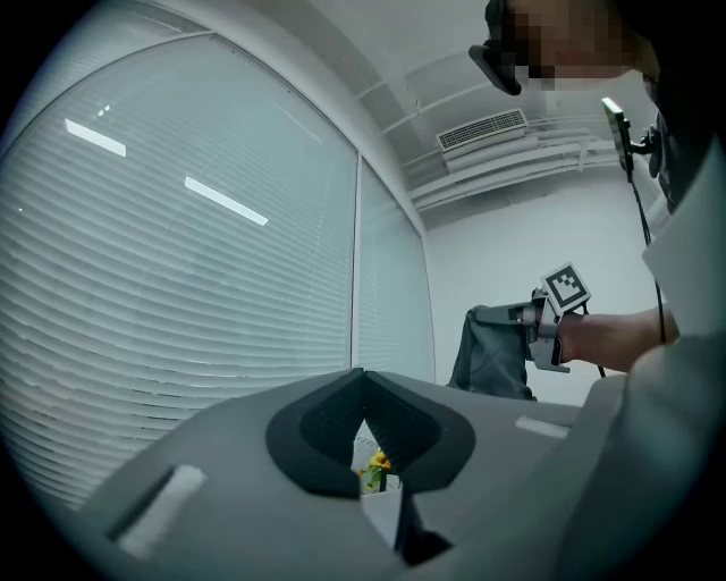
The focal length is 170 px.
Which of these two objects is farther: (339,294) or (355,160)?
(355,160)

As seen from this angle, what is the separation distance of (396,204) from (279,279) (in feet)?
4.052

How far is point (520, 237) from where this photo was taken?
1465mm

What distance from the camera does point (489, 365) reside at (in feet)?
0.821

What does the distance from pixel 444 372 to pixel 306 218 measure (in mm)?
1604

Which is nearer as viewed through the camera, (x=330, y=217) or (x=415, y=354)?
(x=330, y=217)

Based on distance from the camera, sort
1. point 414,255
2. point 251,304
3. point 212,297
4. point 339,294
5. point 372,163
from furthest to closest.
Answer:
point 414,255, point 372,163, point 339,294, point 251,304, point 212,297

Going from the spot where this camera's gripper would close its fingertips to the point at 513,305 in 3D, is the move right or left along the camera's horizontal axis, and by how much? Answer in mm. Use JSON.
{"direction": "right", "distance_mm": 234}

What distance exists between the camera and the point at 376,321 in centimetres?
73.0

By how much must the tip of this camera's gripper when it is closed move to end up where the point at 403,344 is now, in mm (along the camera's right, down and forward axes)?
(211, 266, 808)

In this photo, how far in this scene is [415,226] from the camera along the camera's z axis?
1649mm

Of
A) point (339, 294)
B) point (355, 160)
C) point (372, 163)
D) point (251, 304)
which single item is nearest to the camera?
point (251, 304)

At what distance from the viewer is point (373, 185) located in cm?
102.8

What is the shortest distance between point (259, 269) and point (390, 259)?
2.479 ft

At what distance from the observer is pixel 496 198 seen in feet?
5.791

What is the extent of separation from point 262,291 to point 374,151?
1.416 m

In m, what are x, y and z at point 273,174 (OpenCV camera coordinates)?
(-0.279, -0.352, 0.437)

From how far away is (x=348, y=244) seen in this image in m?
0.681

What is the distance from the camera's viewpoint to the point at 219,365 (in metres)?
0.259

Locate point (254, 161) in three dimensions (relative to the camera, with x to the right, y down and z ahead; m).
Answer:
(-0.322, -0.371, 0.384)

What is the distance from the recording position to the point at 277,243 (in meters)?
0.425

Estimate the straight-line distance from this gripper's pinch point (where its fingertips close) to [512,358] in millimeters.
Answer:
289

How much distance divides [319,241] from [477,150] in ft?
6.477

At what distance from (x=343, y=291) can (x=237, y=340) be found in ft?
1.210

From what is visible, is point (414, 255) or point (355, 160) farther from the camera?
point (414, 255)

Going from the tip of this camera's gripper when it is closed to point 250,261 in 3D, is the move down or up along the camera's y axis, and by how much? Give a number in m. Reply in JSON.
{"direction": "up", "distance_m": 0.114}

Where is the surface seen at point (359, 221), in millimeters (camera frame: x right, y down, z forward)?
(-24, -305, 764)
